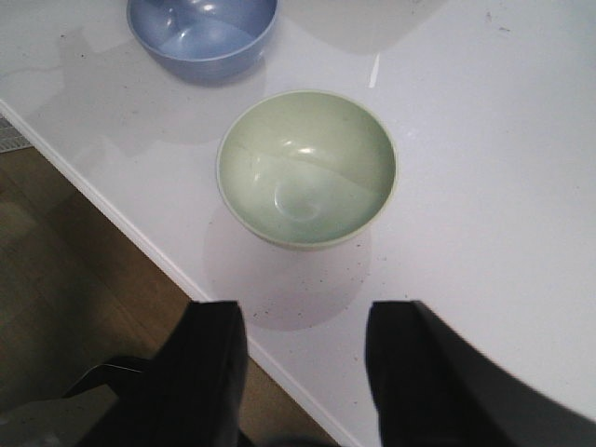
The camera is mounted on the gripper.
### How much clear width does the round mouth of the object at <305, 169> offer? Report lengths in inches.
4.7 inches

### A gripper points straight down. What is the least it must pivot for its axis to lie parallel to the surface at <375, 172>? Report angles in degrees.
28°

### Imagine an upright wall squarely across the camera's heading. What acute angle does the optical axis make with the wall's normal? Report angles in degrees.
66°

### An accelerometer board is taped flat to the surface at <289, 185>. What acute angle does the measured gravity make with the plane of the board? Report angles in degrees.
80°

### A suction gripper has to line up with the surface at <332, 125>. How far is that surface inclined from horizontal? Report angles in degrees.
70°

